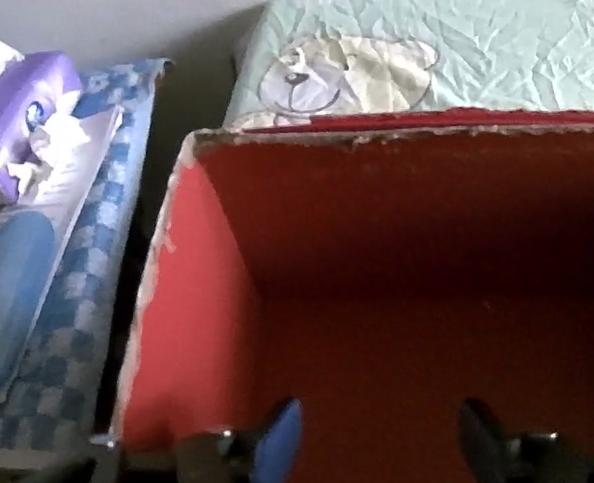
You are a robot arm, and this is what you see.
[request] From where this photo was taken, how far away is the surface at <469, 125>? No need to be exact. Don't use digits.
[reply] twenty centimetres
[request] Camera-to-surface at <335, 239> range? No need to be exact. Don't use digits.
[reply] twenty-five centimetres
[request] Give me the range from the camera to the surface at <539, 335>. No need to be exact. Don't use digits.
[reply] twenty-seven centimetres
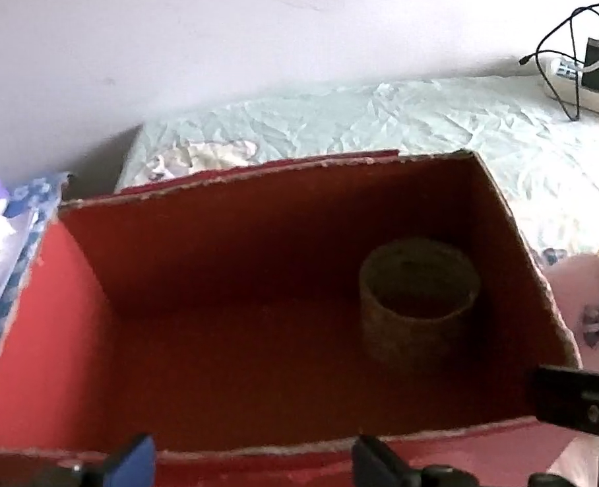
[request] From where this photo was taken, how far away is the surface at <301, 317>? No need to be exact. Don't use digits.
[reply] thirty-seven centimetres
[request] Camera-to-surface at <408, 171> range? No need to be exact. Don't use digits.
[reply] twenty-nine centimetres
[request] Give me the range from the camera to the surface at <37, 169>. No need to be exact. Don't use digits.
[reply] sixty-seven centimetres
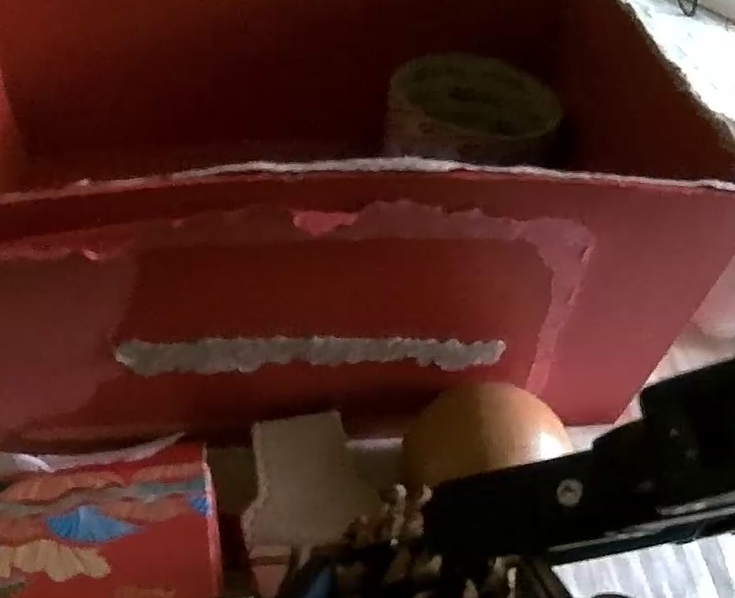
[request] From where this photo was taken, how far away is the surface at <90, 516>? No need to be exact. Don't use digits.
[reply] sixteen centimetres
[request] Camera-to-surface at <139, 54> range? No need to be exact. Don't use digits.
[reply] thirty centimetres
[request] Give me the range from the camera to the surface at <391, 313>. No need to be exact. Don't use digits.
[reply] eighteen centimetres
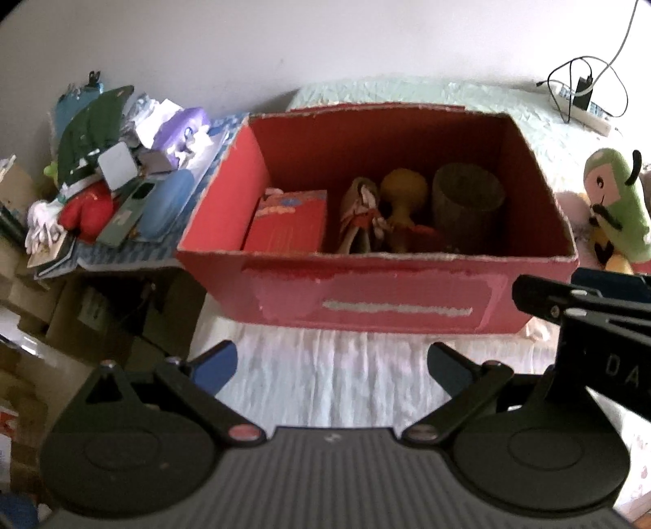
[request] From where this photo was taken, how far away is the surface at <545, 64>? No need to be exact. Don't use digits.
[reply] forty-three centimetres
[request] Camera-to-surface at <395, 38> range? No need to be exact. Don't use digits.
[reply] forty-six centimetres
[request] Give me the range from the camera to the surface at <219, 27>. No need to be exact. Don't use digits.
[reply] forty-two centimetres
